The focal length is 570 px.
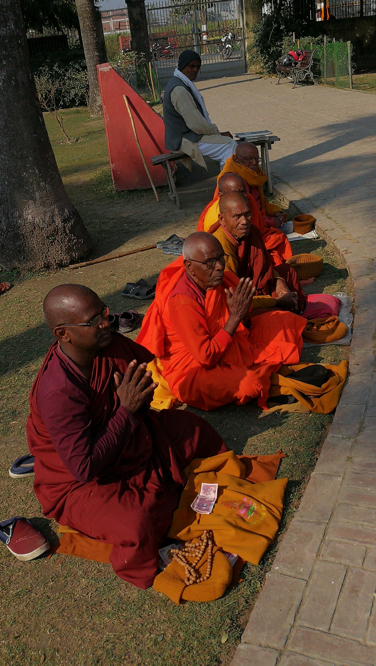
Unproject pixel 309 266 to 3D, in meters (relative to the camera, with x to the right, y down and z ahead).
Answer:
(1.20, -0.65, 5.59)

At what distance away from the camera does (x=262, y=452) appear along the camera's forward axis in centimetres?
346

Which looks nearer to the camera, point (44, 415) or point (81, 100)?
point (44, 415)

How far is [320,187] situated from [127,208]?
302cm

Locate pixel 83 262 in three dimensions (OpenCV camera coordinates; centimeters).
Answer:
(-132, -89, 714)

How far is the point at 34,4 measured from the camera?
77.4ft

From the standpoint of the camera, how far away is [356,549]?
254cm

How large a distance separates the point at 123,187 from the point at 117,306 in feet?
14.6

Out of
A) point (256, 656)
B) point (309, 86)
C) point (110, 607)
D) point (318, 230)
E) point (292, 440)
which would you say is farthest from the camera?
point (309, 86)

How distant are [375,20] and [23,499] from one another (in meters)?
22.8

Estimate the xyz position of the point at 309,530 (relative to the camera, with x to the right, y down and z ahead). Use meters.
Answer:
(0.58, 0.94, 2.70)

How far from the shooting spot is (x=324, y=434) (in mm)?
3502

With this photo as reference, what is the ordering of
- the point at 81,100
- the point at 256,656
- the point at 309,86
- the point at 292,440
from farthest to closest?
the point at 81,100 > the point at 309,86 > the point at 292,440 > the point at 256,656

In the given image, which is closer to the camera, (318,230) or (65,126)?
(318,230)

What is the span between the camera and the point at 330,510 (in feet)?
9.15

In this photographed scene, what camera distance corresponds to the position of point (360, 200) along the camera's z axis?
718 centimetres

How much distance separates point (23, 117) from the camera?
21.3 feet

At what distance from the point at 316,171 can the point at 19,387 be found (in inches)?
243

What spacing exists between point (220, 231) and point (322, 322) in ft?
3.58

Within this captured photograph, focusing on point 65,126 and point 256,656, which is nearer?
point 256,656

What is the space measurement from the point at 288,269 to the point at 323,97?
12.5 m

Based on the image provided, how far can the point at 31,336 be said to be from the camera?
217 inches

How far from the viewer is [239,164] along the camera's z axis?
6465 millimetres
